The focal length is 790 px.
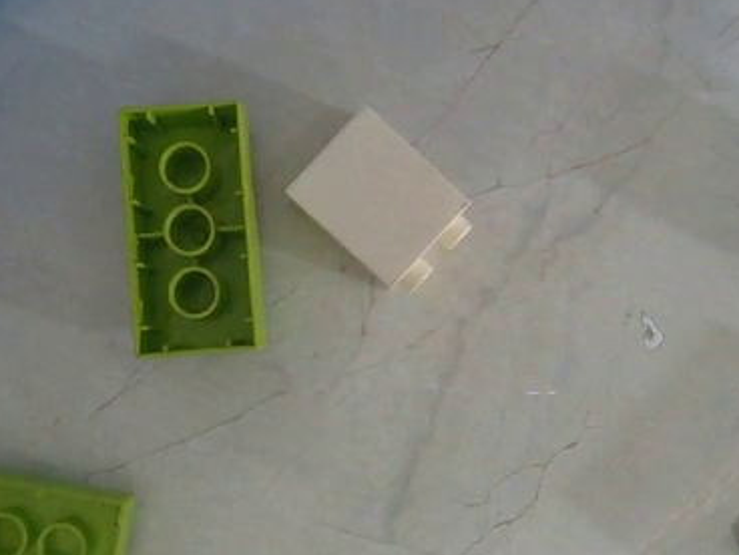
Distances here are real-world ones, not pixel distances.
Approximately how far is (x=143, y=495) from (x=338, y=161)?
107 millimetres

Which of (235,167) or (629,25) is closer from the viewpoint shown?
(235,167)

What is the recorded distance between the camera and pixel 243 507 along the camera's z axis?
0.22 m

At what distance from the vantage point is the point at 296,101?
0.23 meters

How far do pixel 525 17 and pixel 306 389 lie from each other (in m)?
0.12

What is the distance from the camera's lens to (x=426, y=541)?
0.714ft

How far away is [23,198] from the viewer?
0.22 m

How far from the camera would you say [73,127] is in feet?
0.73

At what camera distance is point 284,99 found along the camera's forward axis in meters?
0.23

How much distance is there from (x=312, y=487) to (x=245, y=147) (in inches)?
3.71

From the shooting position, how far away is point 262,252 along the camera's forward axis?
0.729 ft

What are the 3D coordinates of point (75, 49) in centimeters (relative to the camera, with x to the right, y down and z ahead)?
(-8.3, -6.4, 22.6)

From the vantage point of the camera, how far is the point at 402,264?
208mm

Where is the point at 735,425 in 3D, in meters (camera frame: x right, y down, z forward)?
(0.104, 0.042, 0.222)

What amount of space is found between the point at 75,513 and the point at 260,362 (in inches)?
2.51

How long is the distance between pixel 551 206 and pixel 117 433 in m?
0.14

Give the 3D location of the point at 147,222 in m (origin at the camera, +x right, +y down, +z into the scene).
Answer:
(-0.058, -0.014, 0.209)

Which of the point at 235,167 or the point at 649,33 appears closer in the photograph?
the point at 235,167

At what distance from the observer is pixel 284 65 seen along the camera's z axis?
22.6cm
